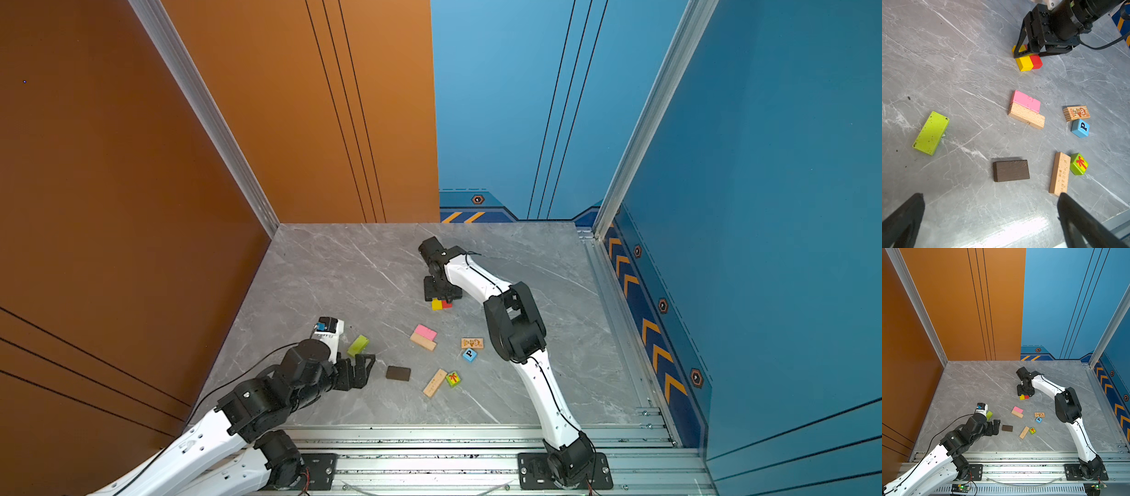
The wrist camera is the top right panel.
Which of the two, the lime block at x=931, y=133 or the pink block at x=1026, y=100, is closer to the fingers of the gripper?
The lime block
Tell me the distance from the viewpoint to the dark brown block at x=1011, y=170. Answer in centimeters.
About 23.2 centimetres
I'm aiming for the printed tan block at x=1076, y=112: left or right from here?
Right
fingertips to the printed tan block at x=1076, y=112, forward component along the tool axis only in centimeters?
About 23.1 centimetres
